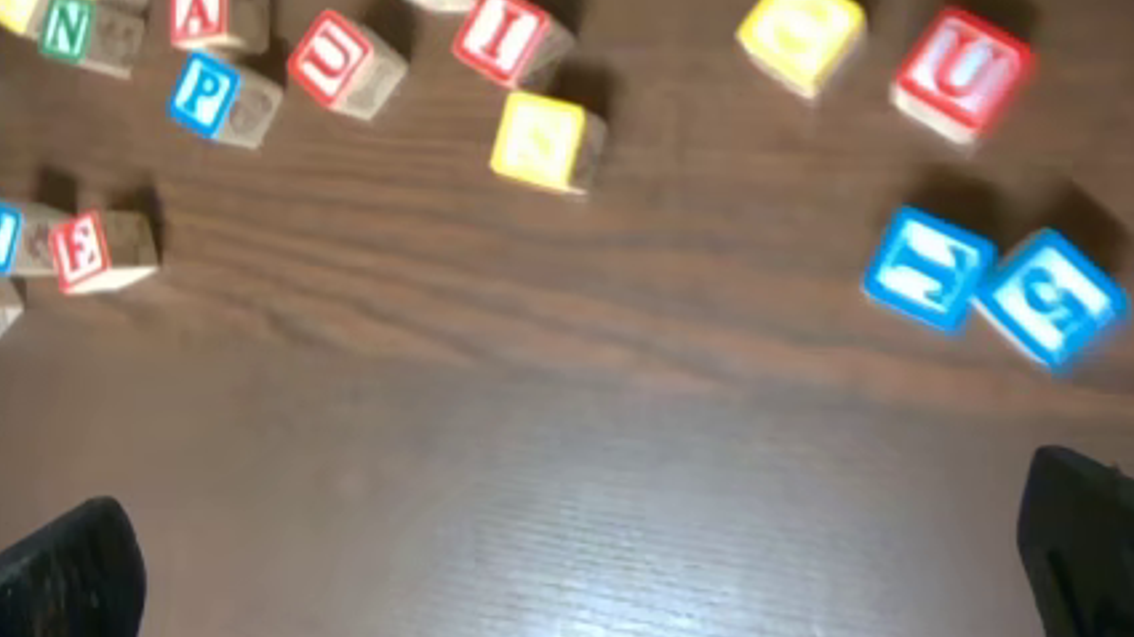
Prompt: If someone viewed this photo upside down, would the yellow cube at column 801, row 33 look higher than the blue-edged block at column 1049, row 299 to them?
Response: no

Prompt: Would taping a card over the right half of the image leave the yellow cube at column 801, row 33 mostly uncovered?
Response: no

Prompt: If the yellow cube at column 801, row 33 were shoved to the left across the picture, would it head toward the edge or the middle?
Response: the middle

